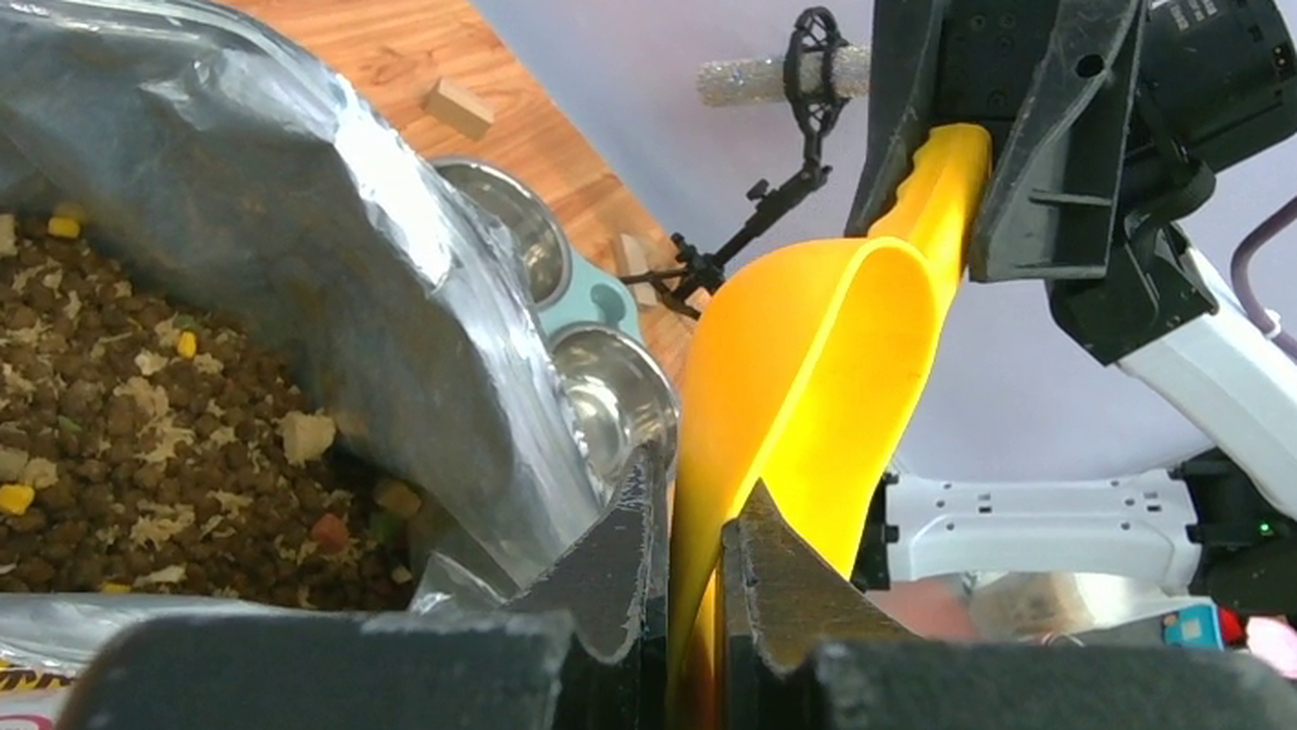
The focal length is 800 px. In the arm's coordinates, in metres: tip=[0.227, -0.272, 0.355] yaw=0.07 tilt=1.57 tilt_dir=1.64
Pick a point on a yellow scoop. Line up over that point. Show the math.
Yellow scoop: at (822, 323)
Spot straight below the gripper: (696, 461)
Error right in the image ≈ -0.001 m
Error up in the image ≈ 0.011 m
Image right, in the arm's axes = (cos(yaw), sin(yaw)) = (cos(0.07), sin(0.07)) = (0.998, 0.070)
Image up, in the arm's axes = (-sin(yaw), cos(yaw)) = (-0.070, 0.998)
Move = error right × image right + error up × image up = -0.001 × (0.998, 0.070) + 0.011 × (-0.070, 0.998) = (-0.002, 0.011) m
New position = tip + move = (0.227, -0.272) + (-0.002, 0.011) = (0.225, -0.261) m
Distance to move = √((-0.002)² + 0.011²) = 0.011 m
Lined up before moving (within 0.02 m)? 0.011 < 0.02, so yes
